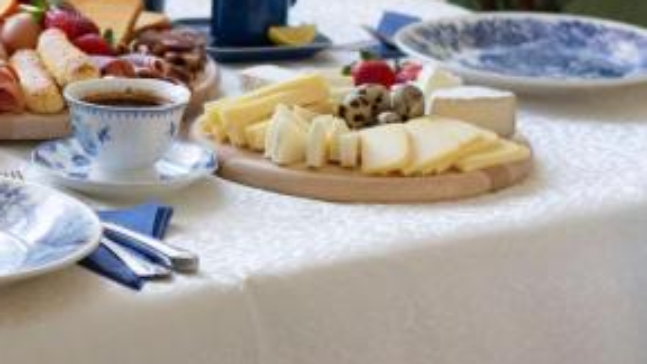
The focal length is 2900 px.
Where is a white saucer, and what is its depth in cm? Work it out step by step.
Position in the image: (133, 183)
Edges: (32, 165), (214, 171)
Apparent size = √((214 - 32)² + (171 - 165)²) = 182 px
True size ≈ 14.3 cm
Distance = focal length · true size / apparent size = 2900 · 14.3 / 182 = 227.9 cm
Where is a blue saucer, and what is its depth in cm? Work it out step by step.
Position in the image: (252, 48)
Edges: (174, 23), (326, 48)
Apparent size = √((326 - 174)² + (48 - 23)²) = 154 px
True size ≈ 14.0 cm
Distance = focal length · true size / apparent size = 2900 · 14.0 / 154 = 263.6 cm
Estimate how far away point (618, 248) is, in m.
2.238
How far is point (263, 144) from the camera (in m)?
2.304
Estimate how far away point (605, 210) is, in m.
2.239
